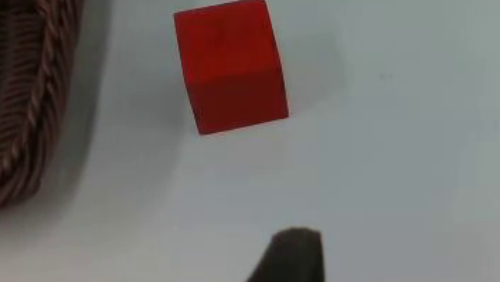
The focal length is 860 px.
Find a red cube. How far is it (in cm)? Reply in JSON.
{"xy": [228, 48], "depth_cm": 43.9}
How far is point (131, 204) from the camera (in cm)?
43.7
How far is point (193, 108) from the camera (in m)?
0.445
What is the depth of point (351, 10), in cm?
52.1
